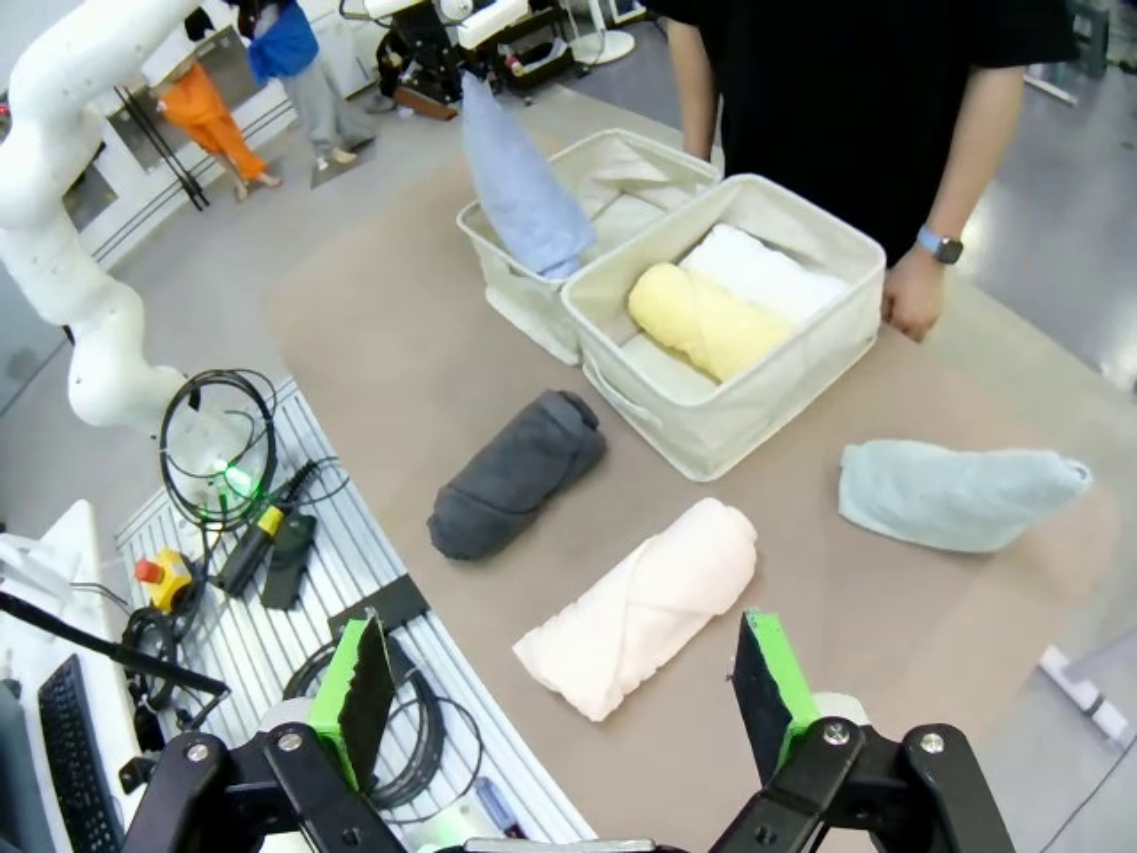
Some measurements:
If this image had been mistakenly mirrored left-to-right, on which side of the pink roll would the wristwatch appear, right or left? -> left
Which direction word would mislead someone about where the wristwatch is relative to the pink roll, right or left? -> left
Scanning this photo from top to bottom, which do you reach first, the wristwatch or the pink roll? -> the wristwatch
